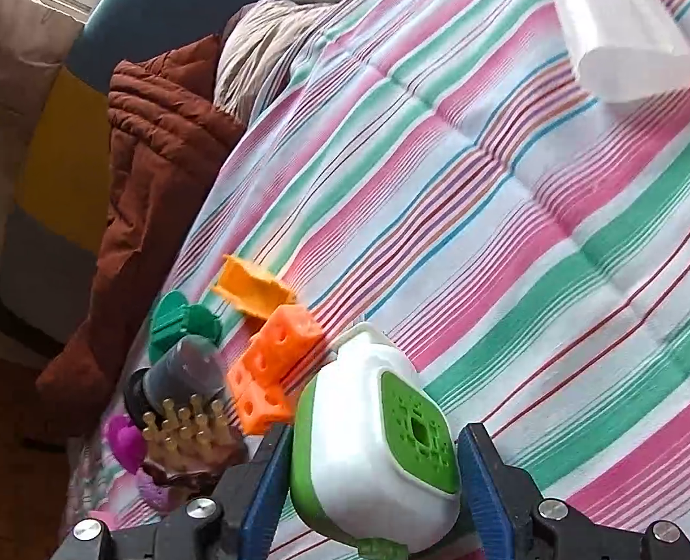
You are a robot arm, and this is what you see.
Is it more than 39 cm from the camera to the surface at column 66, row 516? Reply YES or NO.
YES
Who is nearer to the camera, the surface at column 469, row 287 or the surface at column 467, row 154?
the surface at column 469, row 287
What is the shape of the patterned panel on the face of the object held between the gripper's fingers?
Rounded rectangle
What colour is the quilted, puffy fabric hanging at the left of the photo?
The quilted fabric is rusty reddish-brown.
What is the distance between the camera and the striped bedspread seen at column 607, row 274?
10.5 cm
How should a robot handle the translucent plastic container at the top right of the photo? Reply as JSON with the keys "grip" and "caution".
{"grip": "gentle hold on its sides", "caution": "avoid squeezing hard, as thin plastic may deform"}
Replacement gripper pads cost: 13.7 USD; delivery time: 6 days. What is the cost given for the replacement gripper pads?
13.7 USD
